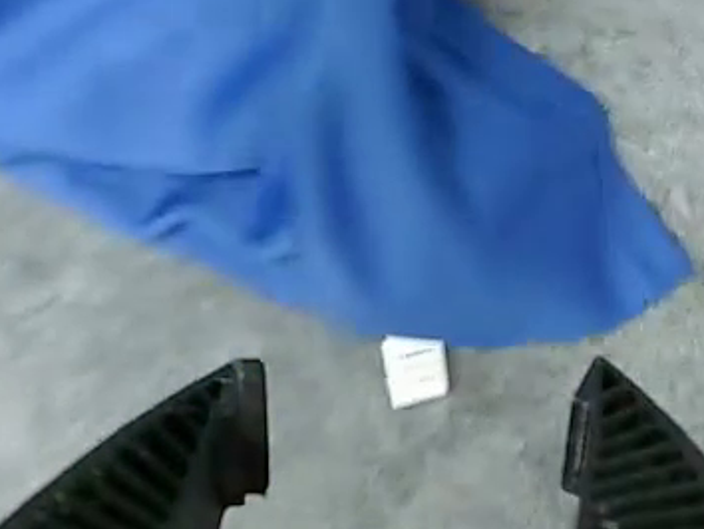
1. Is pixel column 693, row 490 nearer to the camera than pixel column 60, row 62, or the other way round? Reply in plain English.
Comparing pixel column 60, row 62 and pixel column 693, row 490, the smaller distance from the camera belongs to pixel column 693, row 490.
2. what is distance of the blue shirt at column 146, row 30 to the camera
Reply in plain English.
The image puts the blue shirt at column 146, row 30 at a depth of 22 cm.
3. What is the depth value of pixel column 26, row 299? Reply in plain English.
By my estimate, pixel column 26, row 299 is 22 cm from the camera.
4. the depth at pixel column 16, row 374? Reply in plain English.
The range from the camera to pixel column 16, row 374 is 22 cm.
5. Based on this photo, what's the distance between the blue shirt at column 146, row 30 and pixel column 52, row 512? Reply in plain English.
A string stretched from the blue shirt at column 146, row 30 to pixel column 52, row 512 would measure 16 cm.
6. Figure out whether pixel column 162, row 269 or pixel column 52, row 512 is nearer the camera. Reply in plain English.
Of pixel column 162, row 269 and pixel column 52, row 512, the one nearer the lens is pixel column 52, row 512.
